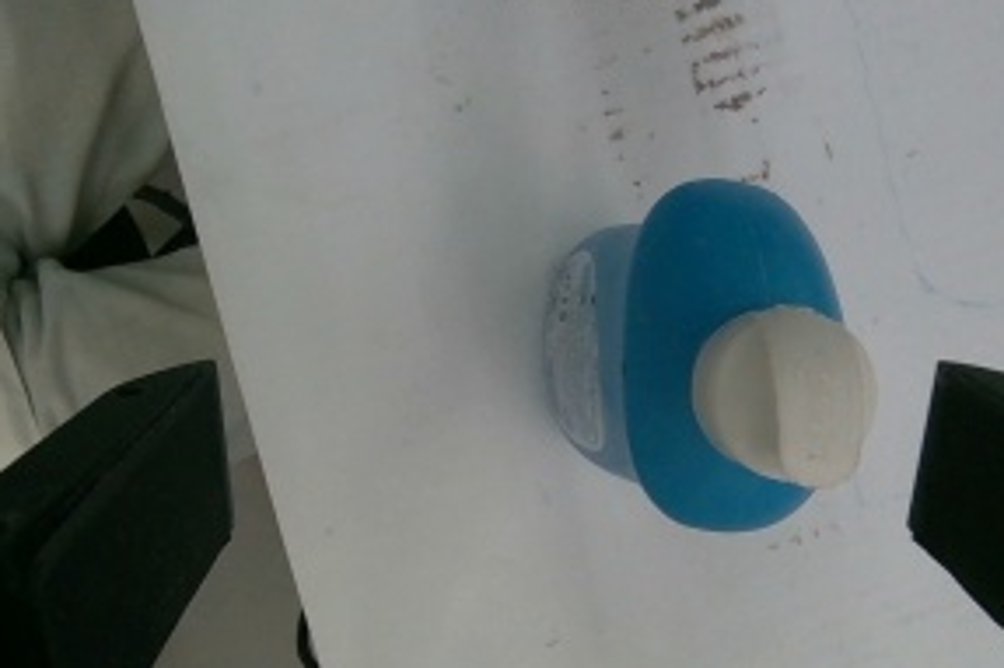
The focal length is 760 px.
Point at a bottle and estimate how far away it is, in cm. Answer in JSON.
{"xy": [708, 361], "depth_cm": 14.7}
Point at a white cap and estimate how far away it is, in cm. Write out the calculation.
Pixel: (785, 379)
Opposite edges: (698, 368), (870, 415)
Size in pixels = √((870 - 698)² + (415 - 368)²) = 178 px
Actual size ≈ 3.1 cm
Distance = focal length · actual size / size in pixels = 760 · 3.1 / 178 = 13.2 cm
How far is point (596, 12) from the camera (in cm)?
32.7
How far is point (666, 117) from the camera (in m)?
0.330
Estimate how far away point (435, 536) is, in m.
0.329
